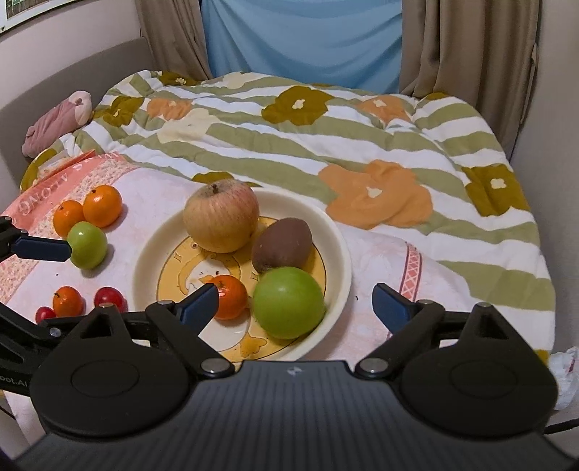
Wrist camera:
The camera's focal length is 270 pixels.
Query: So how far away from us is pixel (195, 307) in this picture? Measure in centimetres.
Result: Roughly 10.4 centimetres from the viewpoint.
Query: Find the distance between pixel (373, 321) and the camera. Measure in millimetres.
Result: Depth: 211 millimetres.
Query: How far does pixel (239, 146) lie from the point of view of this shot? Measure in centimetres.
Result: Depth: 77.4 centimetres.
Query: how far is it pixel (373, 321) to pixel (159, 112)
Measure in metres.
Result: It comes to 1.128 metres.
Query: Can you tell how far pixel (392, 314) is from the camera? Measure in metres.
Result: 0.109 metres, roughly.
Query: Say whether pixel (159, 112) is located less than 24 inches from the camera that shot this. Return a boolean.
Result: false
